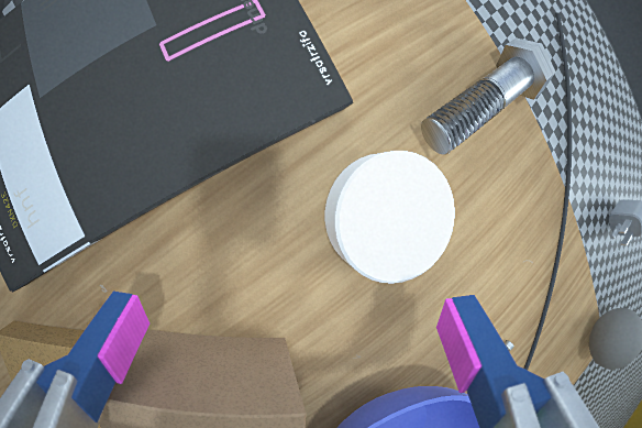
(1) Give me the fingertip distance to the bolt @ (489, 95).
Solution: 13.4 cm.
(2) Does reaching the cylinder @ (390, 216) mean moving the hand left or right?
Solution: Right.
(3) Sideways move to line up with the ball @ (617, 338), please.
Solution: 25.3 cm to the right.
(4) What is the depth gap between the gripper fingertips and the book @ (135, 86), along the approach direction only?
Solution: 4.7 cm.
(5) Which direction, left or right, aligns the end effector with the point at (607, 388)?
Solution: Right.
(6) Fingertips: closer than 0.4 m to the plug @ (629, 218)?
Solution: Yes.
